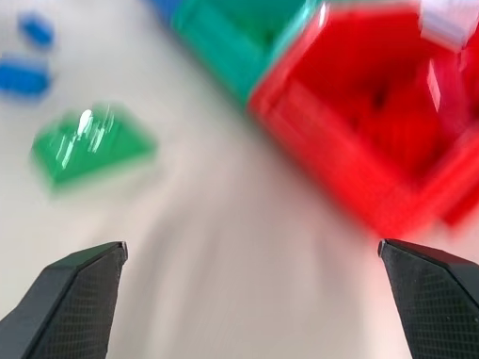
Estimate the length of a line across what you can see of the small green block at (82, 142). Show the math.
Actual size ≈ 5.7 cm
Edge pixels: (36, 158), (138, 125)
Apparent size = sqrt((138 - 36)^2 + (158 - 125)^2) = 107 px
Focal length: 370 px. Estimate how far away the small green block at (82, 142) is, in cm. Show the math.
Distance = focal length * actual size / apparent size = 370 * 5.7 / 107 = 19.7 cm
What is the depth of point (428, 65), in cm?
23.2
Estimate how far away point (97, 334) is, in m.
0.08
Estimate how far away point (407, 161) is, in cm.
19.8
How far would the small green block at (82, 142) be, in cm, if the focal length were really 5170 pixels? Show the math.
Distance = focal length * actual size / apparent size = 5170 * 5.7 / 107 = 275.4 cm
